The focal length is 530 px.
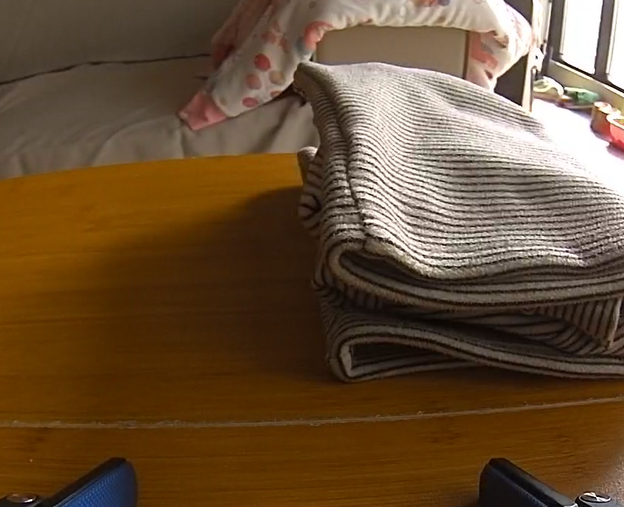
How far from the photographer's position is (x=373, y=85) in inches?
9.48

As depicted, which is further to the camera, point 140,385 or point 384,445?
point 140,385

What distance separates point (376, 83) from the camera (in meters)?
0.244

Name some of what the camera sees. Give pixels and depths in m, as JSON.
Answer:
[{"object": "folded grey-and-white striped knit garment", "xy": [477, 253], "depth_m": 0.176}]

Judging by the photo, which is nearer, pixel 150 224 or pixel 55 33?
pixel 150 224

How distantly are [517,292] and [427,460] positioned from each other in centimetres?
6.2

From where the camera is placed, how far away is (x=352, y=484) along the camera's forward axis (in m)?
0.148

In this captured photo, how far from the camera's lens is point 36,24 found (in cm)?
123.9

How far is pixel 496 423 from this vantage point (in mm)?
170

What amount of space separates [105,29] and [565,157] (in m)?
1.348

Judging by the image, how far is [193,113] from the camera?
78.0cm

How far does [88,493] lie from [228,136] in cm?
72.7

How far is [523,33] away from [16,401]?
35.35 inches

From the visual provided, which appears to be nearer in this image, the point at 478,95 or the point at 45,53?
the point at 478,95

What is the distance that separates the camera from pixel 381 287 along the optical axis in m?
0.164

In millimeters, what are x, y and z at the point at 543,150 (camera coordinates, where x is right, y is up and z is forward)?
(111, 53, 239)

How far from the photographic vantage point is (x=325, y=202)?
0.167 metres

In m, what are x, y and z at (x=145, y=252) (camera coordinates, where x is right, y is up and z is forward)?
(-0.086, 0.002, 0.268)
